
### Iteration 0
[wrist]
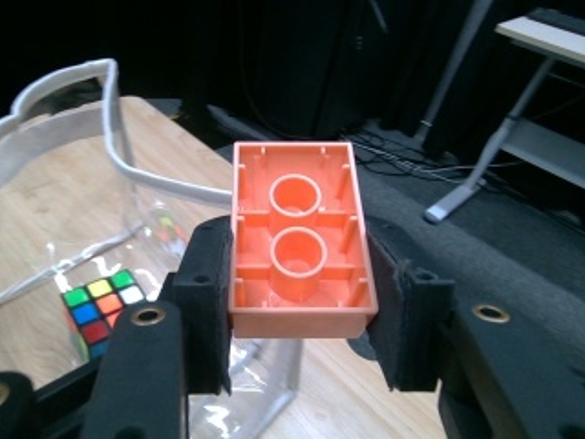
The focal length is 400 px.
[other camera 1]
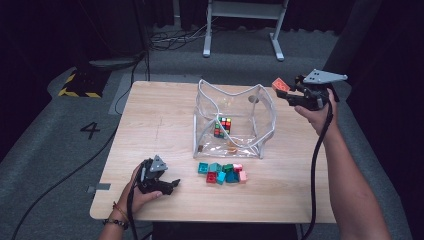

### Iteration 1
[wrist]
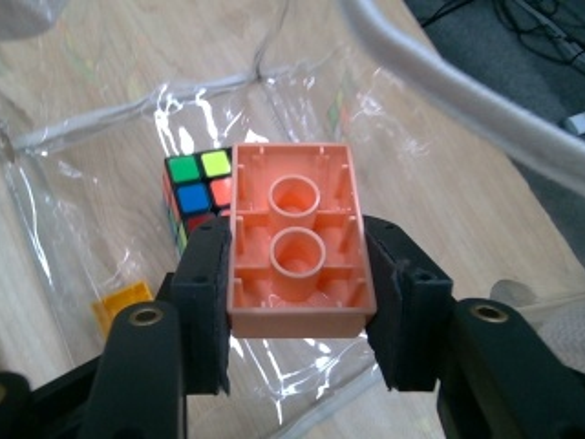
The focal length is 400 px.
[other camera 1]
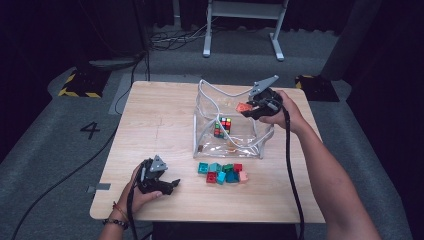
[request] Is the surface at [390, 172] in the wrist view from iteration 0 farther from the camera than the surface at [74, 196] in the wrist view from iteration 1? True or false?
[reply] true
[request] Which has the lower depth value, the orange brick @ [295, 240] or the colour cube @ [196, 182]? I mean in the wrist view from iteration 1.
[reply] orange brick
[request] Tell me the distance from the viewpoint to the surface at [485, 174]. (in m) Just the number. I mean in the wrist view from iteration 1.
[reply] 0.4
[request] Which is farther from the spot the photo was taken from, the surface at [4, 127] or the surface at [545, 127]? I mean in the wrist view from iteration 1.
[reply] surface at [4, 127]
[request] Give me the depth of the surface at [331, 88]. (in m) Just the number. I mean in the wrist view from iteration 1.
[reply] 0.3
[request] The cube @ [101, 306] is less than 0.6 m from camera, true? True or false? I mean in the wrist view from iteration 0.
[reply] true
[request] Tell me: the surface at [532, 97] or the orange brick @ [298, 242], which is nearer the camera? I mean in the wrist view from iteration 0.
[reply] orange brick @ [298, 242]
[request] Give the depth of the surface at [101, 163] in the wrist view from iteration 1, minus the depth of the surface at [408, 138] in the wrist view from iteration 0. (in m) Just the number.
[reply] -1.9
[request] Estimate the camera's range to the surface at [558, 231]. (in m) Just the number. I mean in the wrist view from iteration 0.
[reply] 1.8
